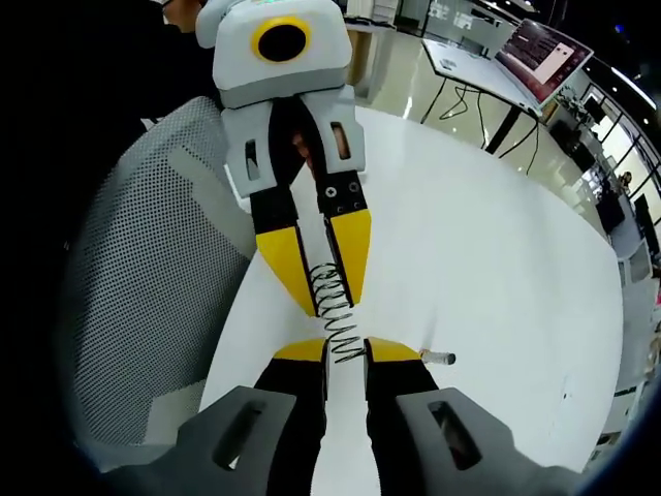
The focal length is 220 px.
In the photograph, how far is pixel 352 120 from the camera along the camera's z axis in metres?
0.12

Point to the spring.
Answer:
(337, 305)

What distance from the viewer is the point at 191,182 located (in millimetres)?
176

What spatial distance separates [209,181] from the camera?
196 mm

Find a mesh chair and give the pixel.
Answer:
(133, 289)

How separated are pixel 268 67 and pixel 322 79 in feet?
0.11

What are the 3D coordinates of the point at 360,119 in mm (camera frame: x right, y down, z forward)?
(42, -245, 377)

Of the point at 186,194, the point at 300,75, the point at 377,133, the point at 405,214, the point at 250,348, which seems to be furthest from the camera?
the point at 377,133

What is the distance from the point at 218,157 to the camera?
19.8cm

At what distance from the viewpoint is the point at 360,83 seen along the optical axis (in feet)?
5.92

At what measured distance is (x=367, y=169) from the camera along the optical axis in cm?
31.5

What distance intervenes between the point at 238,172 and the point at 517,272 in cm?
37.6

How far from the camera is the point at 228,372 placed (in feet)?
0.60

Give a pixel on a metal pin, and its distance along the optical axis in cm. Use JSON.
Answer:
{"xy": [438, 358], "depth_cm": 16.9}

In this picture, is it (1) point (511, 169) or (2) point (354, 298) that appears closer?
(2) point (354, 298)

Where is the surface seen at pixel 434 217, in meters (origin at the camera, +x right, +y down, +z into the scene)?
(0.133, -0.038, 0.286)

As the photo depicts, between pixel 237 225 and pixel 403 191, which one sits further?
pixel 403 191

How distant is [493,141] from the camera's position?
0.54 m

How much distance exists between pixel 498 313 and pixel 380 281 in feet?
0.58

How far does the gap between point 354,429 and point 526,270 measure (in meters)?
0.34
